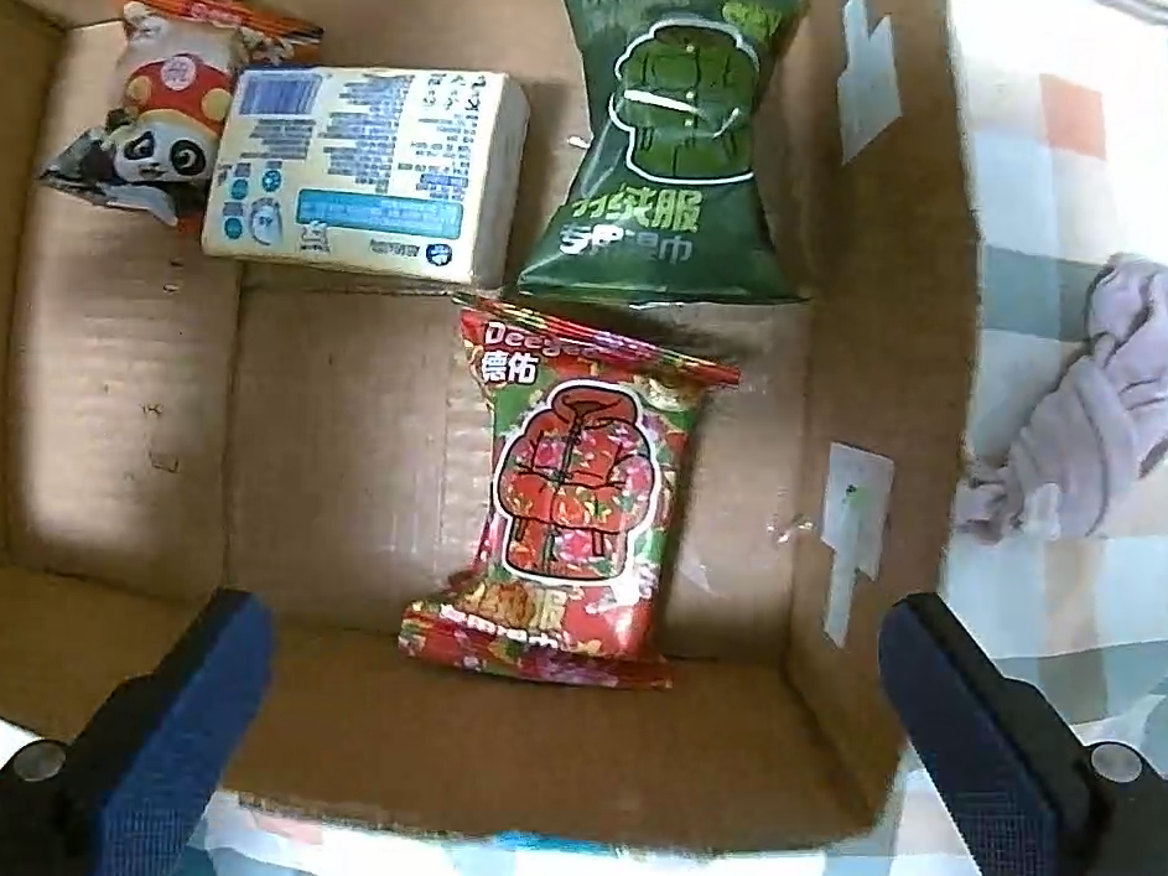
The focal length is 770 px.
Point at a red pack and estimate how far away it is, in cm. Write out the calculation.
Position in the image: (581, 485)
Edges: (525, 677), (604, 323)
Span in pixels = √((604 - 525)² + (677 - 323)²) = 363 px
Physical span ≈ 10.6 cm
Distance = focal length × physical span / span in pixels = 770 × 10.6 / 363 = 22.5 cm
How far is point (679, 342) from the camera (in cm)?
23.7
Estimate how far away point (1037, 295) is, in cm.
23.2
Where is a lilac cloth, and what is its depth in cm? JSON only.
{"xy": [1101, 410], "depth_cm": 20.3}
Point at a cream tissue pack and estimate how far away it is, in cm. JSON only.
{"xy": [370, 175], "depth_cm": 20.3}
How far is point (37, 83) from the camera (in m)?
0.252
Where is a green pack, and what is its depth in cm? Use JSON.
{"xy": [680, 138], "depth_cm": 19.8}
